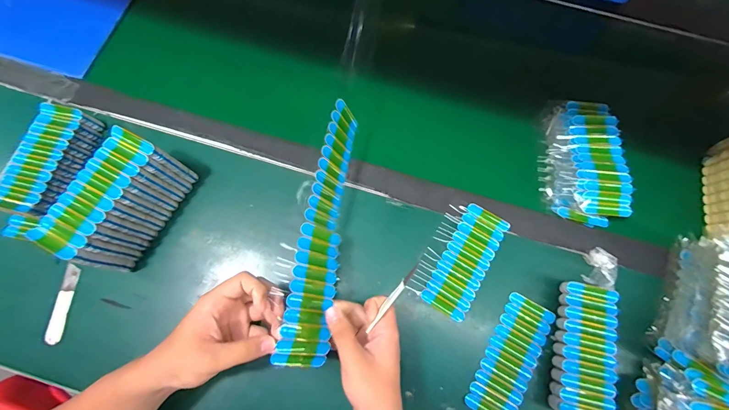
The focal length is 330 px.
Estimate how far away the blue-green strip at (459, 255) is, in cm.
44.6
